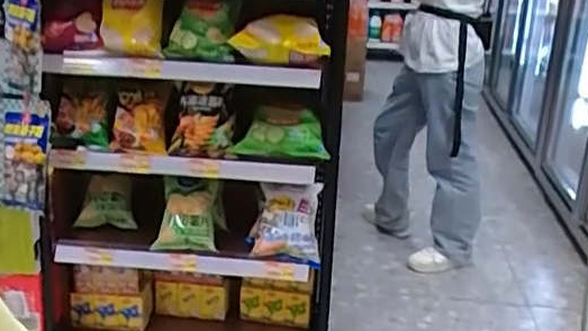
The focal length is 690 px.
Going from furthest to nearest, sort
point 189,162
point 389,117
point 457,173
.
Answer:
point 389,117, point 457,173, point 189,162

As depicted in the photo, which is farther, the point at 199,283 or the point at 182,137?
the point at 199,283

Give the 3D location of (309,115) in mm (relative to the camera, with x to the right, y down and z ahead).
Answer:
(36, -115, 1588)

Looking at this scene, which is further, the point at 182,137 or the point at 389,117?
the point at 389,117

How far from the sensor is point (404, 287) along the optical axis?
2472mm

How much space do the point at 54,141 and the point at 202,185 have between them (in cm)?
37.1

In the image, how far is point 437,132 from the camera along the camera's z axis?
2349 millimetres

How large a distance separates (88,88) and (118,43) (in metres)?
0.248

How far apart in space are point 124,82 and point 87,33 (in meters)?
0.143

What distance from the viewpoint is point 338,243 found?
2.636 metres

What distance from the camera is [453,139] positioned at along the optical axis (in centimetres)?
226.2

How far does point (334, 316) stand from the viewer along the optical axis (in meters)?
2.226

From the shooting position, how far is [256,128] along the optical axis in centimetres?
160.6

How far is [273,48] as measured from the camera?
5.018 ft

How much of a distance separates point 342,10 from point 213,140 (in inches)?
18.92

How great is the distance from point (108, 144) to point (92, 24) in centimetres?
28.1

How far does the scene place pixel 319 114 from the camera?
165.0 centimetres

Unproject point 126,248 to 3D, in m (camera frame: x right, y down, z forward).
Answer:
(-0.415, 0.205, 1.705)

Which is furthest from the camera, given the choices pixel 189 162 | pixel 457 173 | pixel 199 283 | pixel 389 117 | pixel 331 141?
pixel 389 117

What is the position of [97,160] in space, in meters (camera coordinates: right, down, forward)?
(-0.466, -0.012, 1.624)

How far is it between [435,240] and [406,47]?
0.758 metres

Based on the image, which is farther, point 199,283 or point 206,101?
point 199,283

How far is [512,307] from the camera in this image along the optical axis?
2392mm
